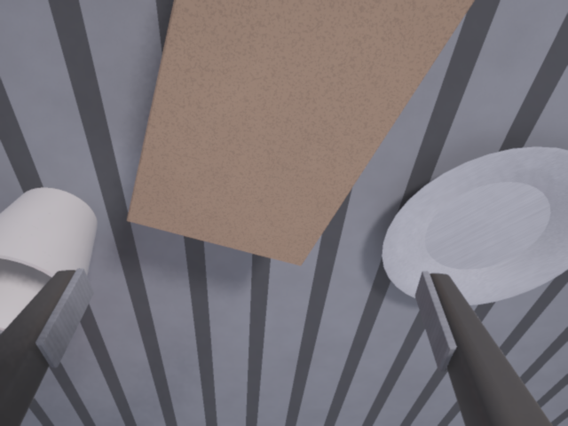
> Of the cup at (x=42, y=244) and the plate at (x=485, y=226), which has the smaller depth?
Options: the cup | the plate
the cup
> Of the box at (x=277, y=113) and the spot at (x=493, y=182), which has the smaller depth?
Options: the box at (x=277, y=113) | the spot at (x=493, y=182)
the box at (x=277, y=113)
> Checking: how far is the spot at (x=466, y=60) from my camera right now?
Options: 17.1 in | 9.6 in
9.6 in
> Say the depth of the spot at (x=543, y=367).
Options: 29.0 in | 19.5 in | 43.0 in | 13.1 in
19.5 in
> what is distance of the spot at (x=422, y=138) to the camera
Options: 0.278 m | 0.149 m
0.278 m
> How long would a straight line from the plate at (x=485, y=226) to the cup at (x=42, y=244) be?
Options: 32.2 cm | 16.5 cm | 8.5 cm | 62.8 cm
32.2 cm
